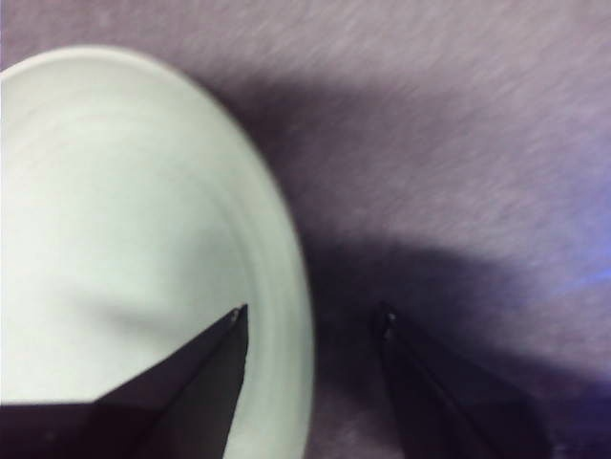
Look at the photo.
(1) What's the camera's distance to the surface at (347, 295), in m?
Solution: 0.139 metres.
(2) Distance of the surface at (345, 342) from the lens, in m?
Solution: 0.139 metres.
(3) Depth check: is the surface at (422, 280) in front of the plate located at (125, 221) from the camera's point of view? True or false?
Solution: True.
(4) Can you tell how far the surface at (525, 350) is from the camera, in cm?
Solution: 12.0 centimetres.
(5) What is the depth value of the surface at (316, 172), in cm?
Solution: 14.6 centimetres.
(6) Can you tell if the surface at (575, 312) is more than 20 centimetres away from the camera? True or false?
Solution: False.
